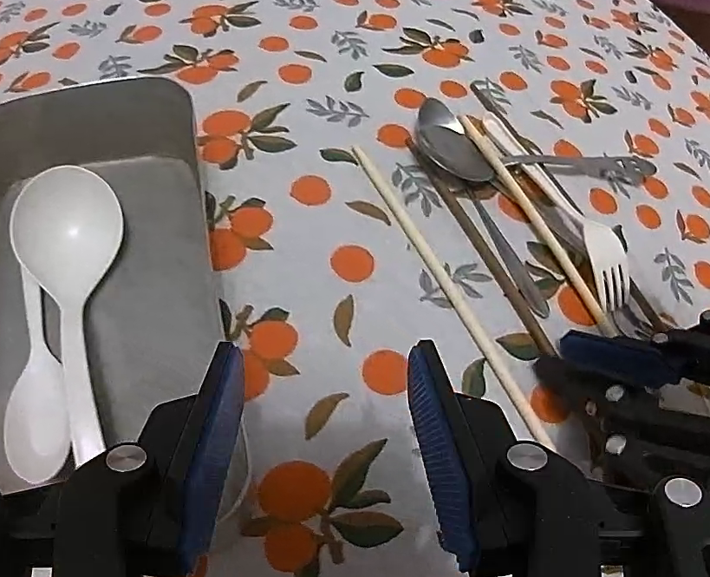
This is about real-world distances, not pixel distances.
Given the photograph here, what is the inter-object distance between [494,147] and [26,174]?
27.5 cm

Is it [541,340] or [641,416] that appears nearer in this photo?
[641,416]

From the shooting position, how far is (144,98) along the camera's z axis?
0.771 ft

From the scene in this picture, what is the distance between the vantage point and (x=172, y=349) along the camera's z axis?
0.216 meters

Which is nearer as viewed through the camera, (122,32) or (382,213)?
(382,213)

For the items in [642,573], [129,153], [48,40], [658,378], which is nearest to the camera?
[642,573]

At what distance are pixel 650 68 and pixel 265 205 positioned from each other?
1.232 ft

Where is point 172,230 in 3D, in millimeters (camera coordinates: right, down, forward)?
(-88, -27, 246)

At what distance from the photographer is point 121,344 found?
213mm

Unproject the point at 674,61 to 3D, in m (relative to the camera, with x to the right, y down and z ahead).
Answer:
(0.319, -0.210, 0.420)

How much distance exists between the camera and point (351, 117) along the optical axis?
0.308m

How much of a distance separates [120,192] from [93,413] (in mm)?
127

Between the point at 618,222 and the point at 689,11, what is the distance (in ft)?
3.116

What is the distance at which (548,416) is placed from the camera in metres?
0.222

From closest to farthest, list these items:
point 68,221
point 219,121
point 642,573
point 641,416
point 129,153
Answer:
point 642,573, point 641,416, point 68,221, point 129,153, point 219,121

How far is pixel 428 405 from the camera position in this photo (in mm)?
108

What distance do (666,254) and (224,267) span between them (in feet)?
0.824

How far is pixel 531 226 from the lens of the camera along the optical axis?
0.917ft

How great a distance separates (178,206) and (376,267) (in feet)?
0.339

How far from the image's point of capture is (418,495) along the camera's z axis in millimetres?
199

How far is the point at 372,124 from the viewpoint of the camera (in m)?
0.307

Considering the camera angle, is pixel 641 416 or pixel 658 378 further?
pixel 658 378

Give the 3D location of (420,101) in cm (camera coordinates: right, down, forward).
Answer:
(4.3, -11.8, 32.5)
